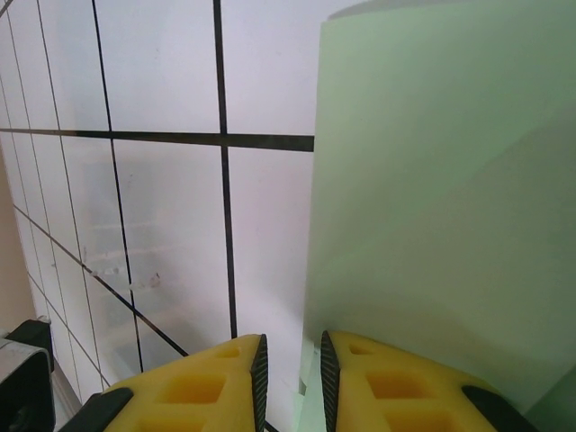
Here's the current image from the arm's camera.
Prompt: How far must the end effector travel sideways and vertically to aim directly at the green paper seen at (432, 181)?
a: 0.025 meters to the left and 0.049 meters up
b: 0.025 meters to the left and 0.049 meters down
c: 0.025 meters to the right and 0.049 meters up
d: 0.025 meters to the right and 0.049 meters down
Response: c

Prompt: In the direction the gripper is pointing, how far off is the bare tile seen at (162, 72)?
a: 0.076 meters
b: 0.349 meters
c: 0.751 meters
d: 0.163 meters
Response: a

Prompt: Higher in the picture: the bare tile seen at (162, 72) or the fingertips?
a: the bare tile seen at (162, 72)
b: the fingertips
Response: a

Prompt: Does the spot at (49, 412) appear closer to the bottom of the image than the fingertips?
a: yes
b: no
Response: a

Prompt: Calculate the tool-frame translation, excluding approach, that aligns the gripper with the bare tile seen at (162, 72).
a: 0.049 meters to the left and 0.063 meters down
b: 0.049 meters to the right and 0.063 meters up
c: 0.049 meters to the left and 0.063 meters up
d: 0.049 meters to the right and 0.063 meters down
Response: c

